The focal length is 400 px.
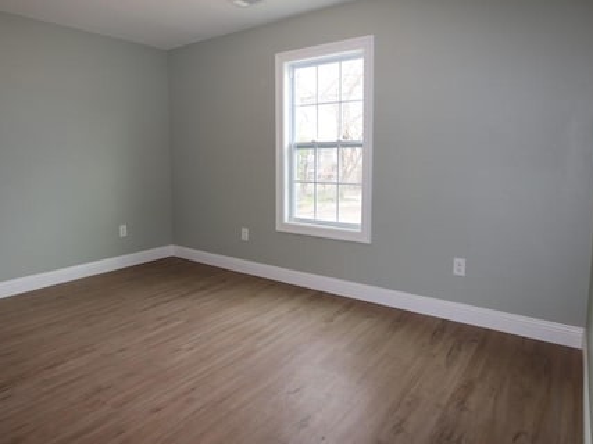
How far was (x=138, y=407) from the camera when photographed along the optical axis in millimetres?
2015

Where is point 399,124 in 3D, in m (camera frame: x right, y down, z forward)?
(0.79, -0.78, 3.20)

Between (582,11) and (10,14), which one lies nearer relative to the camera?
(582,11)

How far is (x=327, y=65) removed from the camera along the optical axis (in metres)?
3.60

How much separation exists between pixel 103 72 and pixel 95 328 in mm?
2629

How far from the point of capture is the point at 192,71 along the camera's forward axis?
14.3ft

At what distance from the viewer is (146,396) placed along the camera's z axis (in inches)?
83.1

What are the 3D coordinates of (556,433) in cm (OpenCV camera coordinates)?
(115, 94, 201)

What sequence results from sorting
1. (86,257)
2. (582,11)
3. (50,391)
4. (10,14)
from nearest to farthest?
(50,391), (582,11), (10,14), (86,257)

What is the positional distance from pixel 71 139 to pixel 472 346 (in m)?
3.86

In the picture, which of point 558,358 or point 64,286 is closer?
point 558,358

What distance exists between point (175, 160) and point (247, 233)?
1.39 meters

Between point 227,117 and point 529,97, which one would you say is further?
point 227,117

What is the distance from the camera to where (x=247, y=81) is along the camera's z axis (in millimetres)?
3963

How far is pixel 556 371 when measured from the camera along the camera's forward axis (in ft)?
8.25

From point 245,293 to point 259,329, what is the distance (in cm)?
77

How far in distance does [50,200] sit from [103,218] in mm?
590

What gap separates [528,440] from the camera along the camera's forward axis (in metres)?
1.95

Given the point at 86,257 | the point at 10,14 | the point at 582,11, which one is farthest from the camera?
the point at 86,257

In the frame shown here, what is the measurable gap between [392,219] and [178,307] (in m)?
1.90

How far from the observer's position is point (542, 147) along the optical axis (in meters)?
2.72

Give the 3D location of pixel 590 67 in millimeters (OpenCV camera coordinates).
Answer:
(1730, -930, 2525)

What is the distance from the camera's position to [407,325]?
308cm
